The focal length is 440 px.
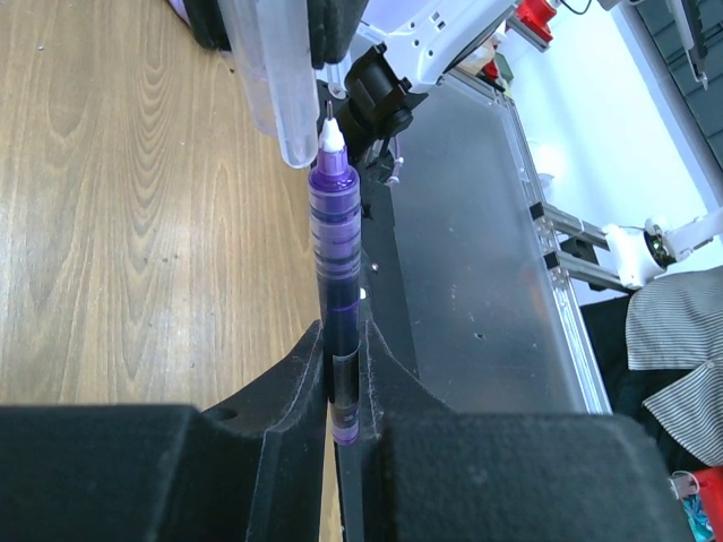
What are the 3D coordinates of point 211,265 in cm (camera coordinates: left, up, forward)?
(14.4, 0.5, 42.4)

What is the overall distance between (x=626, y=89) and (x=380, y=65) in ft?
7.559

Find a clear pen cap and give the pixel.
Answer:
(276, 85)

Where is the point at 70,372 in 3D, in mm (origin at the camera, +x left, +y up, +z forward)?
(214, -75, 323)

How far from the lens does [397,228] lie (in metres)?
0.615

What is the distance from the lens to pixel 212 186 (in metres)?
0.460

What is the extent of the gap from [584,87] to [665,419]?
210.1 cm

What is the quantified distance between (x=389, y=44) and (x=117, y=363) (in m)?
0.405

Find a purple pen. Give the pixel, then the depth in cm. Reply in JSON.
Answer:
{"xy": [335, 266], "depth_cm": 9.7}

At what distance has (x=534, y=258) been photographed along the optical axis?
821 millimetres

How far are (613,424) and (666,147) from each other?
2.541m

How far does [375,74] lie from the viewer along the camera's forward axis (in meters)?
0.491

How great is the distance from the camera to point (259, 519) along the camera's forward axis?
6.0 cm

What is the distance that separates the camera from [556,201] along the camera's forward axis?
8.051ft

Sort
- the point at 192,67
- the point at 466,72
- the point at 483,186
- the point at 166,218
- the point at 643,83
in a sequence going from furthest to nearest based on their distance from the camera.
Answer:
the point at 643,83
the point at 466,72
the point at 483,186
the point at 192,67
the point at 166,218

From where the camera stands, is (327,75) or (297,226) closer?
(297,226)

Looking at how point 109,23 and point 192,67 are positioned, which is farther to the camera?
point 192,67

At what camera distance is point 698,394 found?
0.849m

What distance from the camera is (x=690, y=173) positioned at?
1.965m
